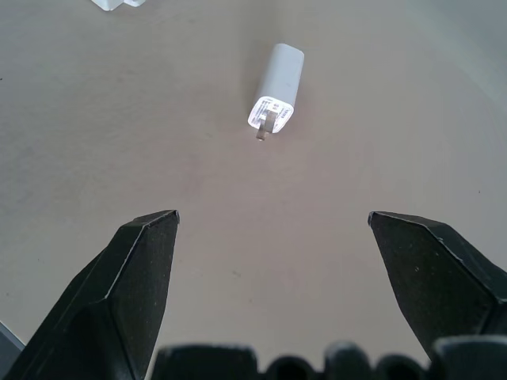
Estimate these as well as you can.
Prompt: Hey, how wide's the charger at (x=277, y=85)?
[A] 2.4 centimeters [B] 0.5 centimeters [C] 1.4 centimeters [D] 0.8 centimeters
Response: [A] 2.4 centimeters

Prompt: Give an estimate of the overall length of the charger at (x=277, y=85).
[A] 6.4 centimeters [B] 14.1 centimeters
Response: [A] 6.4 centimeters

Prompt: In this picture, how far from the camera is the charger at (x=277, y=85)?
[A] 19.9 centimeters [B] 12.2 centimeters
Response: [A] 19.9 centimeters

